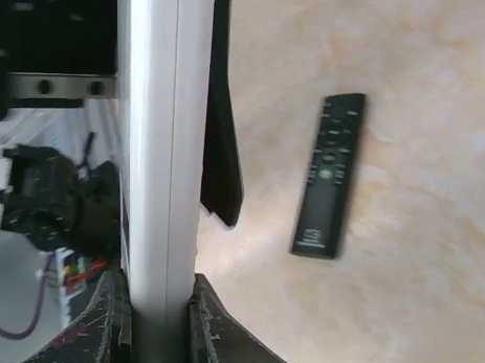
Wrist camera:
Q: Set the gripper width for the black remote: how wide is it?
A: It's about 3.5 cm across.
Q: How far off is the black remote from whoever took this picture?
A: I'd say 37.1 cm.
